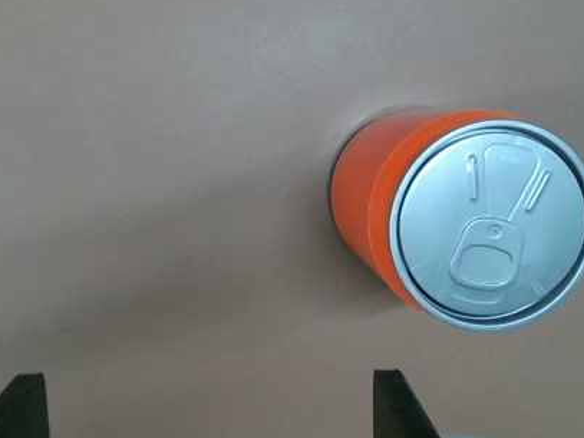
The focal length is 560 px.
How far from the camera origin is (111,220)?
611mm

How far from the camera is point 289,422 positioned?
0.678 meters

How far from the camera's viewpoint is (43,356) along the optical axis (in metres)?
0.632

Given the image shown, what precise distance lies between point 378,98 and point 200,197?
0.741ft

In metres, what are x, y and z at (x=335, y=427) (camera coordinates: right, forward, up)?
(0.050, 0.685, -0.246)

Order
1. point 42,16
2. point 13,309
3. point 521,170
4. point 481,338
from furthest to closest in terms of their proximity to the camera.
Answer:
point 481,338
point 13,309
point 42,16
point 521,170

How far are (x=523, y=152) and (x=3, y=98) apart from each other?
1.691 ft

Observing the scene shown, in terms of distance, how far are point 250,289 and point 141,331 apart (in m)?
0.135

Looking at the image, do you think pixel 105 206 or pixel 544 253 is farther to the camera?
pixel 105 206

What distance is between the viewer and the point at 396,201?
434 millimetres

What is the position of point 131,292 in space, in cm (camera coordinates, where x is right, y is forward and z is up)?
(-18.4, 62.8, -8.3)

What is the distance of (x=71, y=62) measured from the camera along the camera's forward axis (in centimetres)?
57.3

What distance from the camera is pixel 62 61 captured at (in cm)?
57.2

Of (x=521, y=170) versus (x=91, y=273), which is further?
(x=91, y=273)

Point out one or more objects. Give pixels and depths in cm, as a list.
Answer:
- grey pull-tab lid (492, 224): 44.3 cm

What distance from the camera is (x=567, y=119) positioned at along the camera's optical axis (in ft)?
2.109

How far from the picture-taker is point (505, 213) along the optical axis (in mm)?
442

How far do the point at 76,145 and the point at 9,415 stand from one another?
20.15 inches
